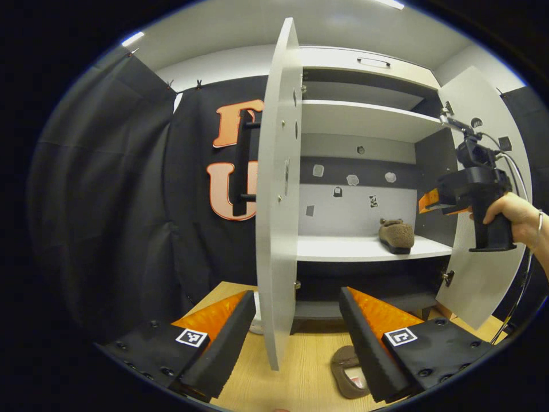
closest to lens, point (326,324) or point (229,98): Point (326,324)
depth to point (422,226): 58.2 centimeters
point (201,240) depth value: 97.8 centimeters
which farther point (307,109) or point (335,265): Point (335,265)
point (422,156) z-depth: 57.4 centimeters
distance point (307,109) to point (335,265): 66.1 centimeters
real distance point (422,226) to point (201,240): 112.7 centimeters
